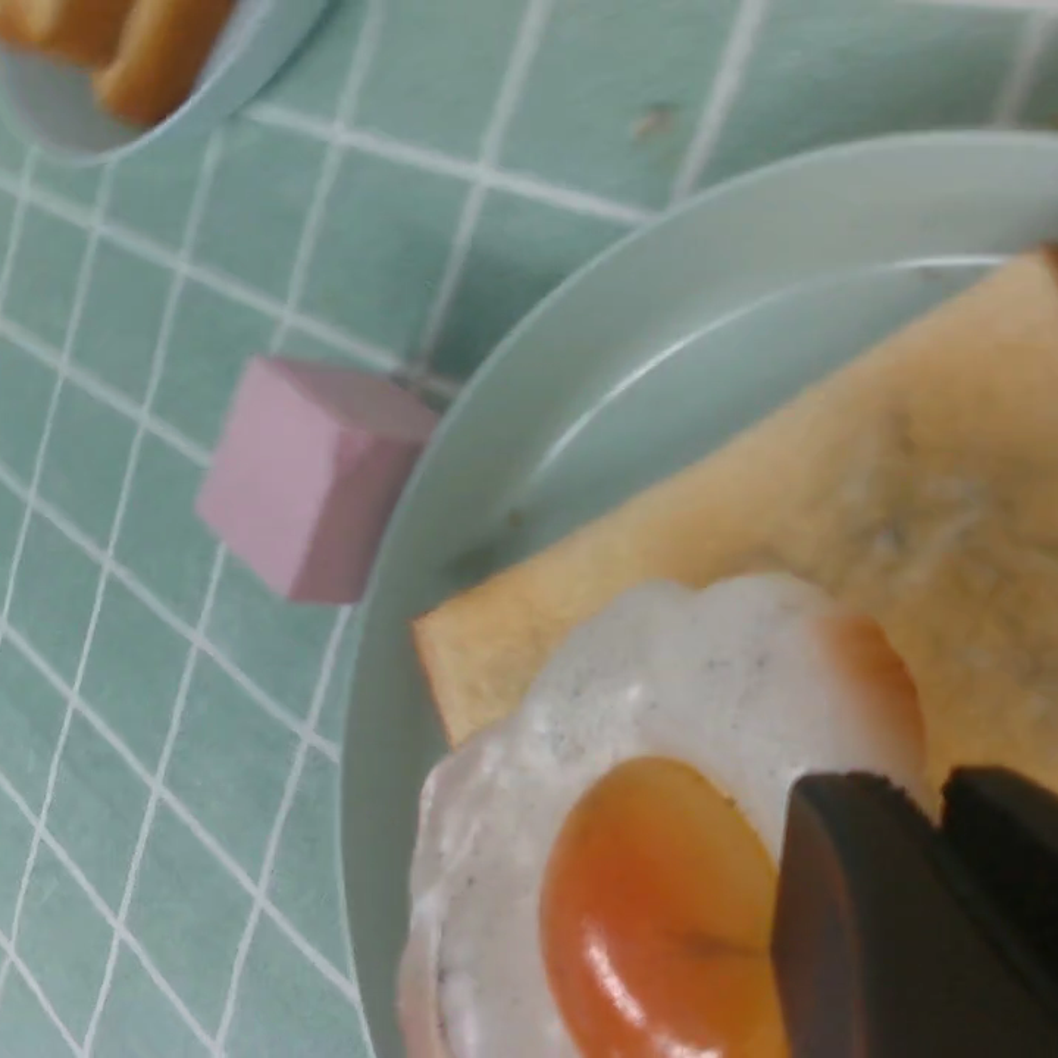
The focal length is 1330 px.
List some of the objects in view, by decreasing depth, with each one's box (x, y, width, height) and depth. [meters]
- pink cube: [195, 357, 243, 247], 0.232 m
- orange-brown food piece: [539, 757, 249, 301], 0.133 m

